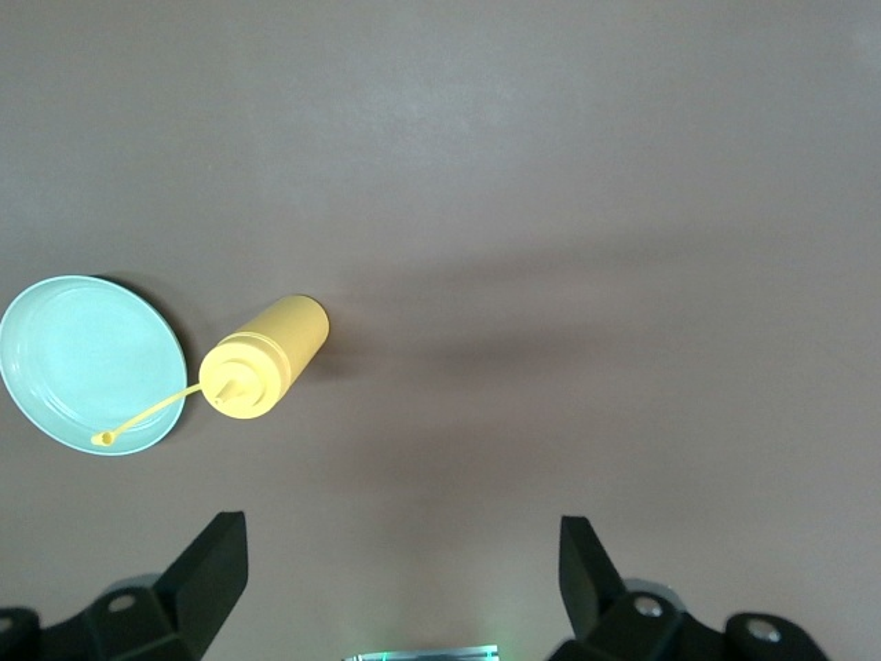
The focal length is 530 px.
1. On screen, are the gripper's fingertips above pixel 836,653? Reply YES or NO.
YES
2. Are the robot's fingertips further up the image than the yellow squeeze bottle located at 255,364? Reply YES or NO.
NO
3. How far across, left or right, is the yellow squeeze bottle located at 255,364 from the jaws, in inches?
5.0 in left
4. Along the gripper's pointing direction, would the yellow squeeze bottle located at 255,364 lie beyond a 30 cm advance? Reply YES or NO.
NO
